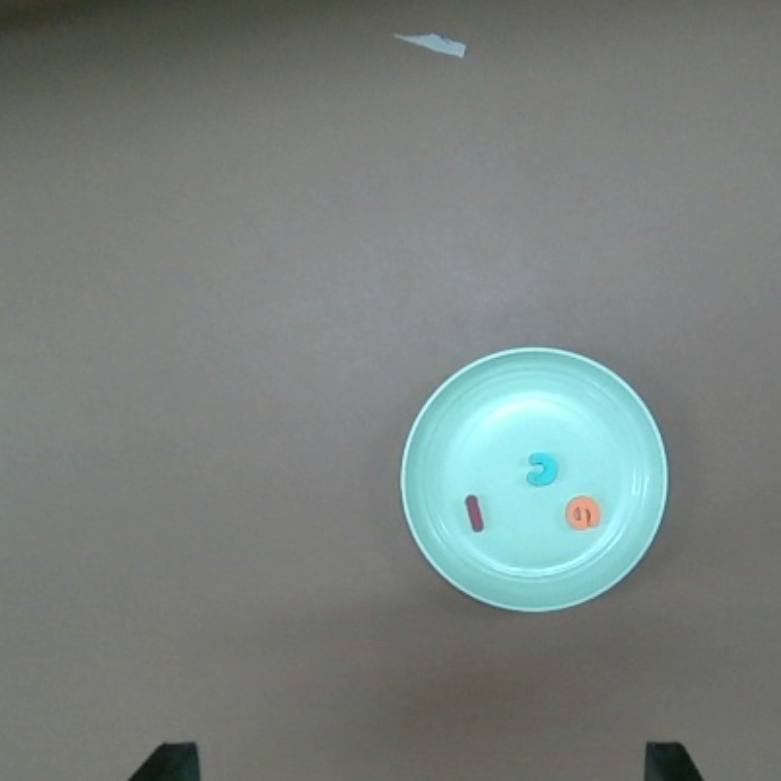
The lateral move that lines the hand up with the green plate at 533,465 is 2 inches right.
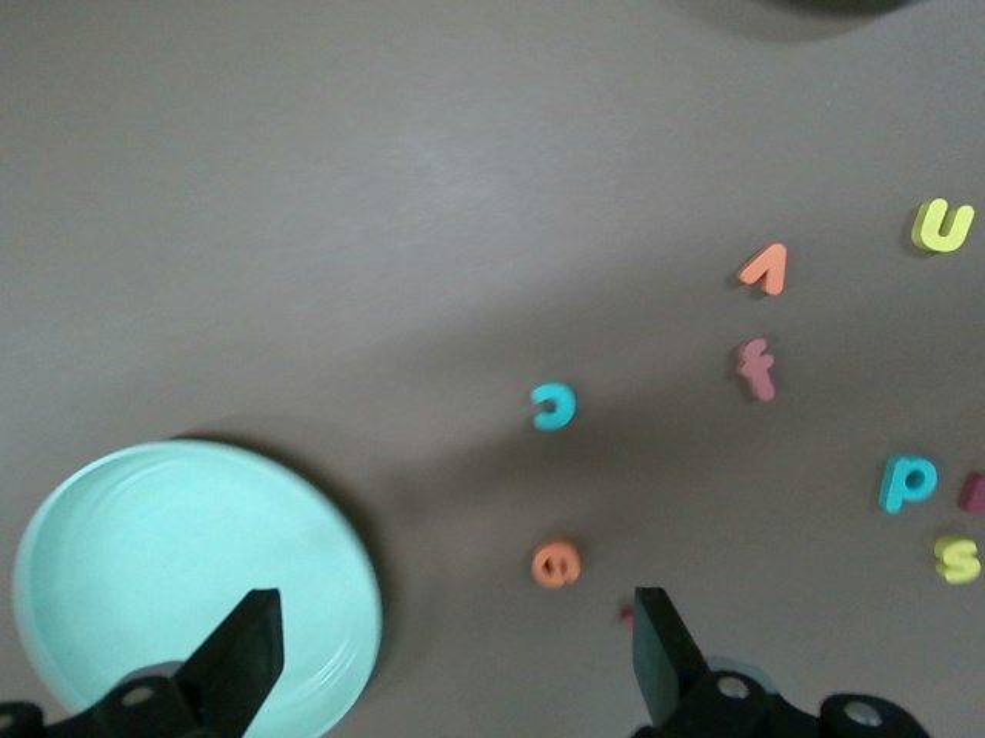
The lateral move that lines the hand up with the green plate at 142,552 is 8 inches left.
